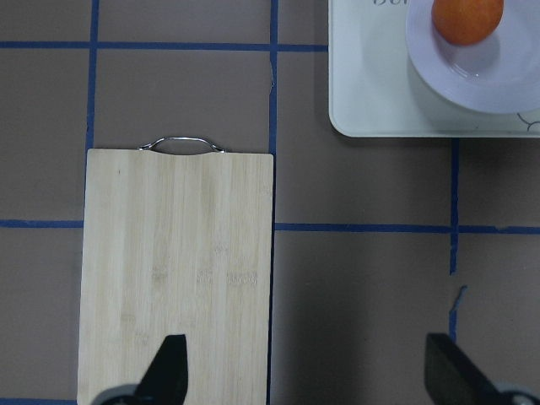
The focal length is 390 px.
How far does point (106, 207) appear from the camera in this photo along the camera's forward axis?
51.1 centimetres

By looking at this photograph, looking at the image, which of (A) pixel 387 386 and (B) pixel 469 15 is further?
(A) pixel 387 386

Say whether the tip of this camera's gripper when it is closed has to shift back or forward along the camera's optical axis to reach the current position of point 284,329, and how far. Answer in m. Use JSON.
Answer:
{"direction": "forward", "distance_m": 0.349}

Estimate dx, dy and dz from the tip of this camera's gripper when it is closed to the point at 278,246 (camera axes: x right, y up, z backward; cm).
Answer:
(-0.6, -0.1, -35.2)

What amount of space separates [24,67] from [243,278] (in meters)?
0.408

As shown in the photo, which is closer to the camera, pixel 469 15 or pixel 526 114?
pixel 469 15

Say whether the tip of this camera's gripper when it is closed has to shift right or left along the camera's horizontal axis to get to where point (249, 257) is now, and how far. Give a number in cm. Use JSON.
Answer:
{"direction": "left", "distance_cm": 4.4}

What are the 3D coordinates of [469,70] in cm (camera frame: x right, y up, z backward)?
(25.8, 17.3, -51.2)

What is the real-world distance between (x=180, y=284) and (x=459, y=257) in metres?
0.363

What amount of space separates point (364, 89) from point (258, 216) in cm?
21.7

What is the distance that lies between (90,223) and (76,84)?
0.609ft

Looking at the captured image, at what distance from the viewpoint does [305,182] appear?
514 millimetres

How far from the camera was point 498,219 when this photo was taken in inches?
19.94

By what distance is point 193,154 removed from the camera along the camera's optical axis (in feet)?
1.681

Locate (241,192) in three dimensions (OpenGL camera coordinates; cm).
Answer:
(-4.2, 1.2, -51.0)

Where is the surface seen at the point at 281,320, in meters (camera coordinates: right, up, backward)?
(0.010, -0.155, -0.510)

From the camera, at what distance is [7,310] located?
0.512 meters

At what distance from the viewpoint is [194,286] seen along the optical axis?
507 mm

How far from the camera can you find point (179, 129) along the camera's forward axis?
0.517m

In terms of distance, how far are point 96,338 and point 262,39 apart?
1.476 ft

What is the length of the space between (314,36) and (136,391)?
500 mm

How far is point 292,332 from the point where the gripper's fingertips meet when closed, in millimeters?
366

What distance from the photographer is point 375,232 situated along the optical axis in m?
0.510

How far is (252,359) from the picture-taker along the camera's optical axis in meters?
0.504

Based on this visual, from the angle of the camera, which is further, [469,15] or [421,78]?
[421,78]
